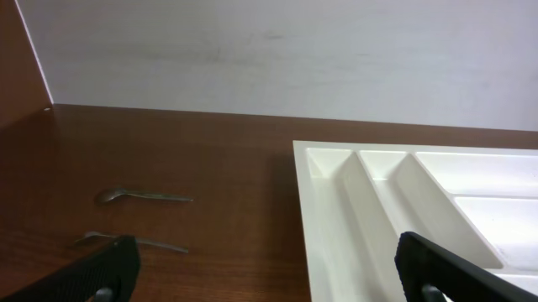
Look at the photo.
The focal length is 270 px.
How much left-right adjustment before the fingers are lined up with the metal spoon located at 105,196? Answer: Roughly 22.3 centimeters left.
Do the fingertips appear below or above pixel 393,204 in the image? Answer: The fingertips appear below pixel 393,204 in the image.
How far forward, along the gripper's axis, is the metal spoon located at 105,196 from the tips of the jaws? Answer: 23.1 centimeters or so.
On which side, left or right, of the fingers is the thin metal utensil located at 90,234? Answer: Left, as far as I can tell.
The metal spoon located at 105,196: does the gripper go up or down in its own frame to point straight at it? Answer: To aim directly at the metal spoon located at 105,196, the end effector must shift, in its own frame, down.
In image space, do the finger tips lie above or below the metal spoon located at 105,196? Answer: The finger tips appear below the metal spoon located at 105,196 in the image.
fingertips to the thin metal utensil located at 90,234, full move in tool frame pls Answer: Move 20.6 centimeters left, 15.0 centimeters down and 16.6 centimeters forward.
